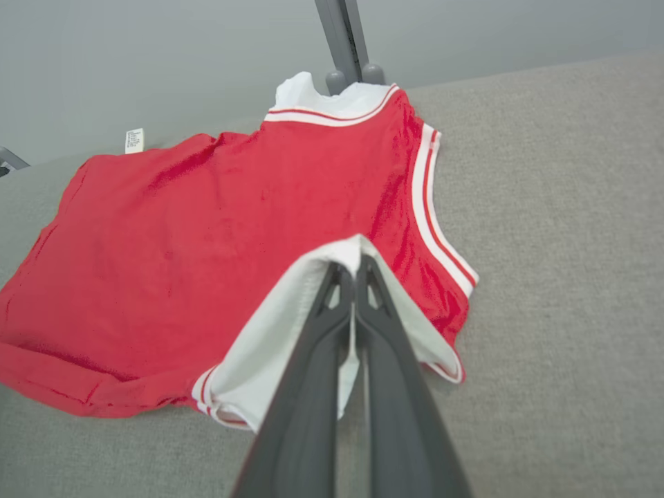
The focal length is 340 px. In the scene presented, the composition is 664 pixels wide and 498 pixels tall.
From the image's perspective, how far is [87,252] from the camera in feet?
1.105

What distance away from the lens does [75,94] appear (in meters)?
0.742

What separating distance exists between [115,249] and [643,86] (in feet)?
1.622

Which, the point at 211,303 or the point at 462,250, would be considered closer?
the point at 462,250

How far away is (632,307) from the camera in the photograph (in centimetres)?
18.0

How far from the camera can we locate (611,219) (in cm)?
20.9

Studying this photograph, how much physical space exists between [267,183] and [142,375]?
17.9 centimetres

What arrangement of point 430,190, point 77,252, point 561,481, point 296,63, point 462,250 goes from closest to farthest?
point 561,481, point 462,250, point 430,190, point 77,252, point 296,63

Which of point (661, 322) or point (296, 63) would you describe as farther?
point (296, 63)

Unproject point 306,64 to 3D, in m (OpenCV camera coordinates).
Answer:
(-0.046, -0.336, 0.613)

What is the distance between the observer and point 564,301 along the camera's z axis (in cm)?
19.2

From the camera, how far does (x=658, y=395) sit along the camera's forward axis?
0.519 feet

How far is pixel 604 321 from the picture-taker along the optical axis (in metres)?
0.181

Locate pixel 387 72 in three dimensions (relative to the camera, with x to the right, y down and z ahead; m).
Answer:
(0.101, -0.323, 0.607)

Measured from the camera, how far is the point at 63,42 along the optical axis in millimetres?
637

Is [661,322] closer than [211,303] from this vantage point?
Yes

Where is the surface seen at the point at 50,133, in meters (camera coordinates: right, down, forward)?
(-0.698, -0.286, 0.859)

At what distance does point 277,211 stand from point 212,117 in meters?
0.569

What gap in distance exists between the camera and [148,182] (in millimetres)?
357

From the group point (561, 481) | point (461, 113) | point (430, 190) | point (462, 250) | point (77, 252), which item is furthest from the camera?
point (77, 252)

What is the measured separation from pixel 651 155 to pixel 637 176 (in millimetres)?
25

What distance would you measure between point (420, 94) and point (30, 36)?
2.488 ft

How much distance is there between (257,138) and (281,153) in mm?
48
